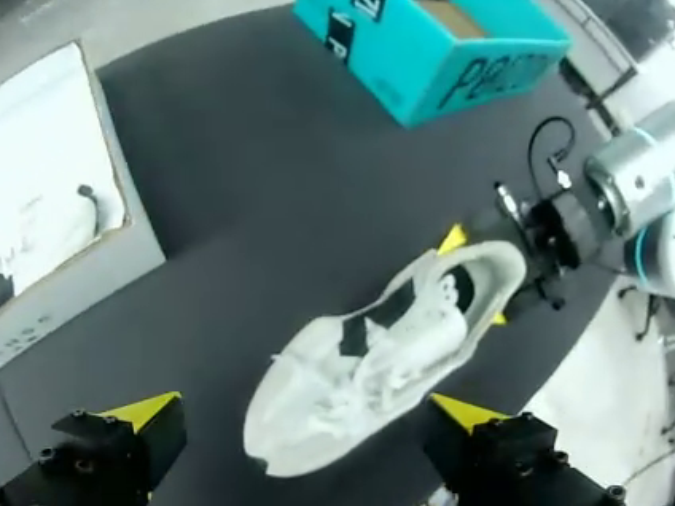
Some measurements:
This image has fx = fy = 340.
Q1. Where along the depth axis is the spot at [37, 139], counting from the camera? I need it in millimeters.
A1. 244 millimeters

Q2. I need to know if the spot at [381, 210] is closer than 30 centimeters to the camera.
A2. No

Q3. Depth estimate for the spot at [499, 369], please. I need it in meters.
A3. 0.356 meters

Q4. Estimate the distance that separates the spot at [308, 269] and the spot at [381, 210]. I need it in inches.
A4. 4.3 inches

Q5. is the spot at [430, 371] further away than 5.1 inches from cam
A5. Yes

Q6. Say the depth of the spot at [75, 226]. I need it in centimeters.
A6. 24.0 centimeters

